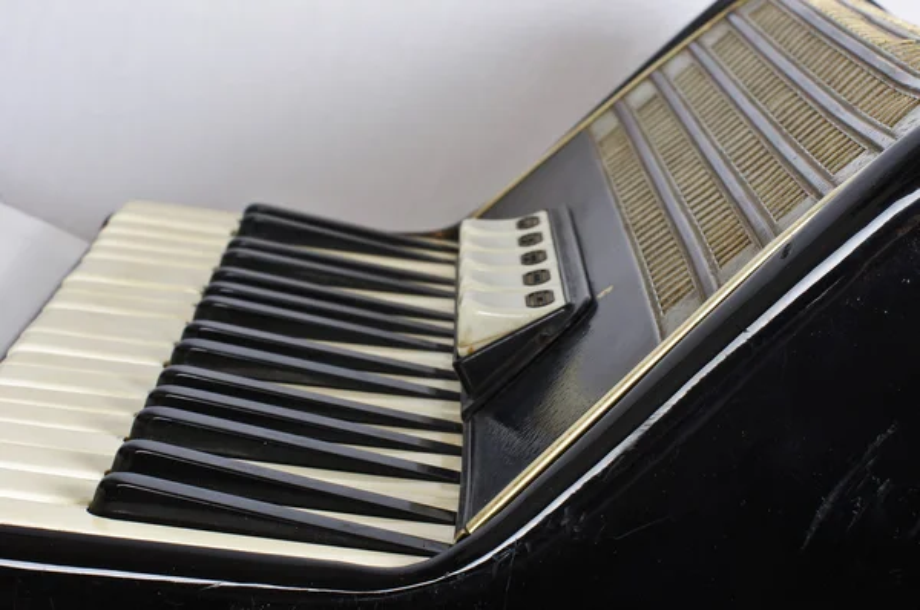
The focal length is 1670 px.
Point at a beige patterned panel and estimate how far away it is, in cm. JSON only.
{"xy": [647, 226], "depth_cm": 49.4}
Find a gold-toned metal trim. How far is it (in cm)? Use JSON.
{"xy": [641, 370], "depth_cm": 41.0}
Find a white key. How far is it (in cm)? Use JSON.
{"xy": [382, 485], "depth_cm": 45.6}
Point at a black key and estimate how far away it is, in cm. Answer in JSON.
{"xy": [239, 515], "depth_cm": 43.2}
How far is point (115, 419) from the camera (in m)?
0.469
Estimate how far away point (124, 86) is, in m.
0.642
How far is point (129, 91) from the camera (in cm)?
64.3
